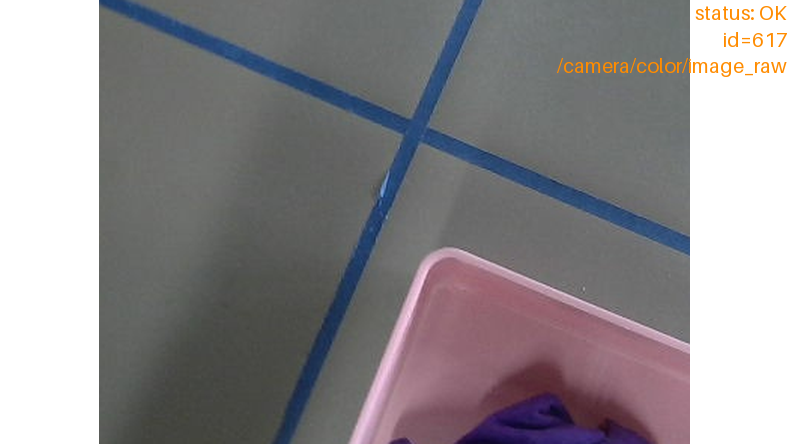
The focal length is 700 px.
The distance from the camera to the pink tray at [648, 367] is 398mm.
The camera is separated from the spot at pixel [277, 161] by 423mm.
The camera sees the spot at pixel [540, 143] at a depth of 418mm.
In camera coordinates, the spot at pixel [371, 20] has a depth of 430mm.
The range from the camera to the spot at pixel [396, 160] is 420mm.
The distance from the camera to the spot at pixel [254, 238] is 418mm.
